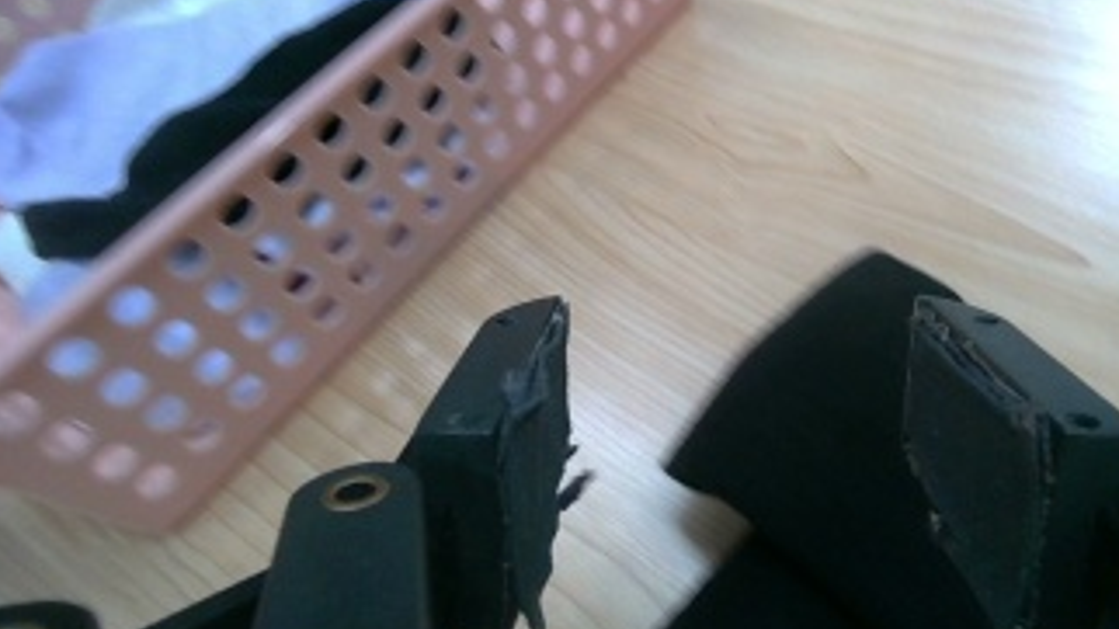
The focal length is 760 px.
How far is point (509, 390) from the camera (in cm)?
8.0
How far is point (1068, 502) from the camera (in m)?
0.069
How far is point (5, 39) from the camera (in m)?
0.284
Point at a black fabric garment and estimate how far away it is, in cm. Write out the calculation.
Position in the image: (78, 227)
Edge pixels: (35, 249), (363, 33)
Span in the image = √((363 − 35)² + (249 − 33)²) = 393 px
Physical span ≈ 12.9 cm
Depth = focal length × physical span ÷ span in the image = 760 × 12.9 ÷ 393 = 24.9 cm
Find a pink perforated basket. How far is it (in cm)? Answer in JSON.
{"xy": [109, 404], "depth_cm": 17.2}
